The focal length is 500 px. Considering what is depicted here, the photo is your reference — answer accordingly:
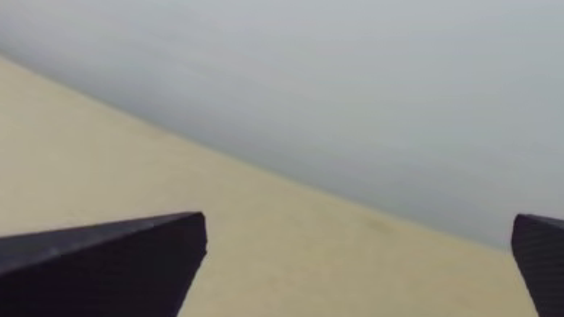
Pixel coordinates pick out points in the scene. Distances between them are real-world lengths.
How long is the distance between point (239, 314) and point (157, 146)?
0.994 feet

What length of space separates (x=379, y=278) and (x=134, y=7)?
0.507m

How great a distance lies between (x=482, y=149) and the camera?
0.568m

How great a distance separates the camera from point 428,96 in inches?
22.58

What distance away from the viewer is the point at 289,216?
49.3 centimetres

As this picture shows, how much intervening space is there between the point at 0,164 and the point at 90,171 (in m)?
0.092

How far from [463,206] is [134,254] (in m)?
0.566

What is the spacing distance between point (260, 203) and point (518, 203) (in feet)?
1.045

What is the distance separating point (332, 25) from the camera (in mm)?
590

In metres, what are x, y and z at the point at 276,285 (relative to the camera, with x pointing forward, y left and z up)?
(0.371, 0.006, -0.097)

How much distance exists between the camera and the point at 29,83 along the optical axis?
663 millimetres

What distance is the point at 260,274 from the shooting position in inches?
15.02

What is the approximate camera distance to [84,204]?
40.8 cm

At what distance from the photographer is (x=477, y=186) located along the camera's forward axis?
579 mm

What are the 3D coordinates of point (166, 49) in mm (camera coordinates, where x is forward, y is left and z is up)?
(672, 165, 147)

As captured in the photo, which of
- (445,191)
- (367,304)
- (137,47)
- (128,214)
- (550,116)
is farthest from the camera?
(137,47)

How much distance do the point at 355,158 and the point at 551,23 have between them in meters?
0.293

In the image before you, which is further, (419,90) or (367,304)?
(419,90)

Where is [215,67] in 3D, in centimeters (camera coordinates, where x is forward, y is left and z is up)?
(65.4, 9.0, 12.0)

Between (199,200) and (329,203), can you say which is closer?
(199,200)

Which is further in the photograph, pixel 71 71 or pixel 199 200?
pixel 71 71

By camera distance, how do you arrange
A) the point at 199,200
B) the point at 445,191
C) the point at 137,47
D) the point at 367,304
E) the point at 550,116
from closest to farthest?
the point at 367,304
the point at 199,200
the point at 550,116
the point at 445,191
the point at 137,47

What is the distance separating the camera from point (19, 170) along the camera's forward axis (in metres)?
0.424
